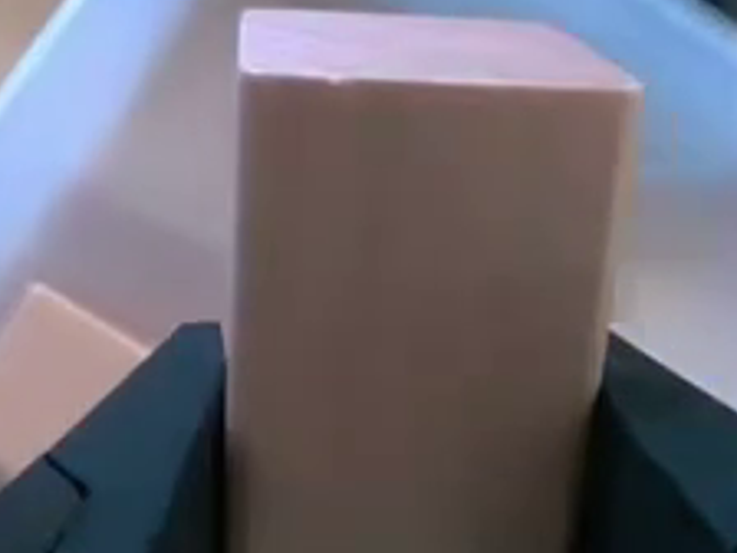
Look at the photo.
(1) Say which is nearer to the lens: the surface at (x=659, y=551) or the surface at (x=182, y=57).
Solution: the surface at (x=659, y=551)
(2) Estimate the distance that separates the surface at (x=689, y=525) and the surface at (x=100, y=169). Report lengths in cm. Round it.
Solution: 16 cm
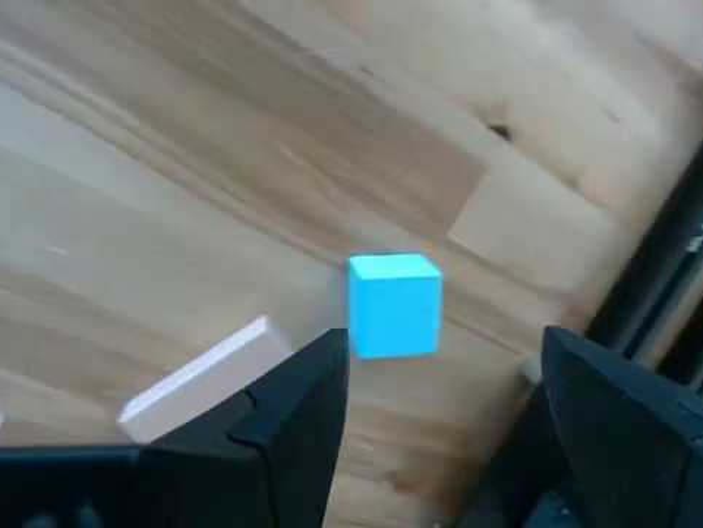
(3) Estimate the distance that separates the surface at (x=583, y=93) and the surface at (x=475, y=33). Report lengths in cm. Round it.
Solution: 6 cm
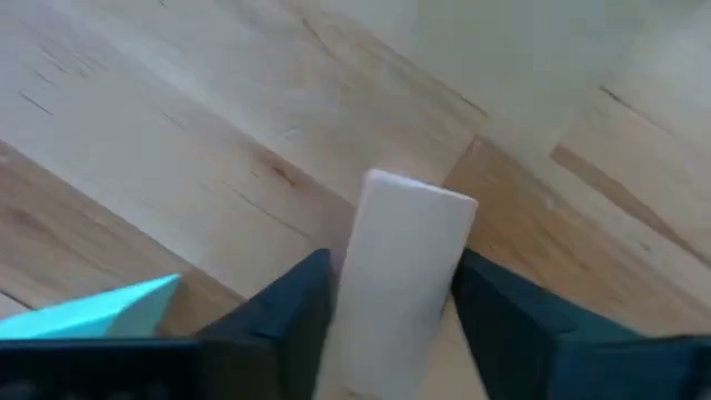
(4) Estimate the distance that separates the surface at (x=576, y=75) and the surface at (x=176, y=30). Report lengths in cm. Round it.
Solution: 11 cm
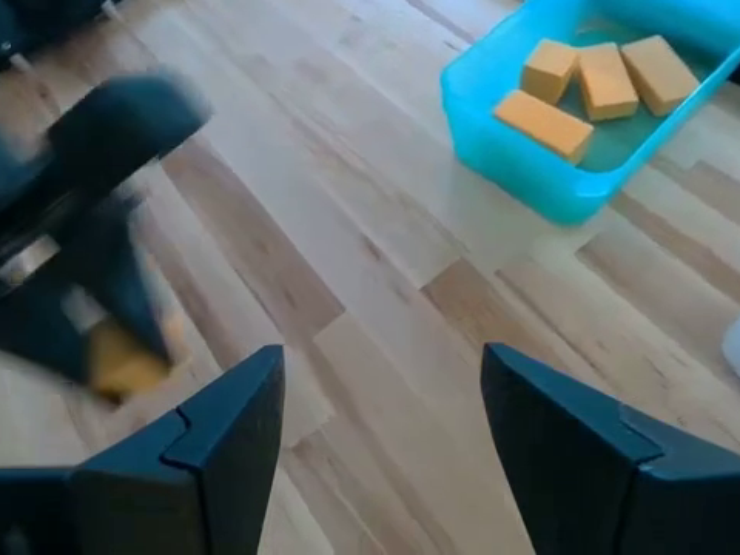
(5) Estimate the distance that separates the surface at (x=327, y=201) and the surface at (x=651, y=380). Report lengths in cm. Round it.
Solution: 24 cm
